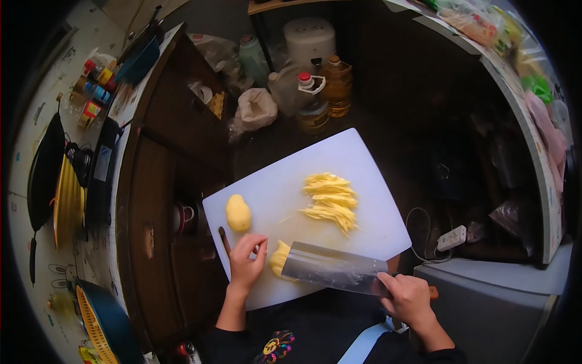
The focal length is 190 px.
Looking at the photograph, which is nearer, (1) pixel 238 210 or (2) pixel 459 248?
(1) pixel 238 210

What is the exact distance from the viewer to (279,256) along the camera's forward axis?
0.396 m

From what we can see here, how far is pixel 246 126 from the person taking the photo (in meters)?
0.862

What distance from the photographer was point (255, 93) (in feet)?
2.773

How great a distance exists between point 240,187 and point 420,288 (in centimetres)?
44.3

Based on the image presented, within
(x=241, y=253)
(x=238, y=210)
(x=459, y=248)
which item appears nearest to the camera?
(x=241, y=253)

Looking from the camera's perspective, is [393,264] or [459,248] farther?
[459,248]

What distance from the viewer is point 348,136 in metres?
0.423

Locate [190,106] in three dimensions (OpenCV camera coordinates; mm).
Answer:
(-392, -326, 578)

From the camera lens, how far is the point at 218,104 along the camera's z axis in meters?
0.897

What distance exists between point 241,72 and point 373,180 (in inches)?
36.95

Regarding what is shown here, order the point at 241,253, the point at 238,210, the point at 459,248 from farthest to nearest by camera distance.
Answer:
1. the point at 459,248
2. the point at 238,210
3. the point at 241,253

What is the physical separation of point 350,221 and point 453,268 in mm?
508

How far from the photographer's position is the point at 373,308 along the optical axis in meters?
0.316

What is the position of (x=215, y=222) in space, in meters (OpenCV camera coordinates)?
(-0.201, 0.076, 0.450)

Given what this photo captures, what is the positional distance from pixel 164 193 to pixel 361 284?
0.535m

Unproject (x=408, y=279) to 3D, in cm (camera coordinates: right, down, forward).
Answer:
(19.6, 14.9, 24.9)

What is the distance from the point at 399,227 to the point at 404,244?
41mm

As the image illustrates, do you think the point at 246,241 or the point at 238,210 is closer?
the point at 246,241

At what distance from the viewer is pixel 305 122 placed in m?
0.768

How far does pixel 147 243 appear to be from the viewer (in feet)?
1.145

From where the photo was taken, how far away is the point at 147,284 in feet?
1.012

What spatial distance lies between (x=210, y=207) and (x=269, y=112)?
1.880 feet
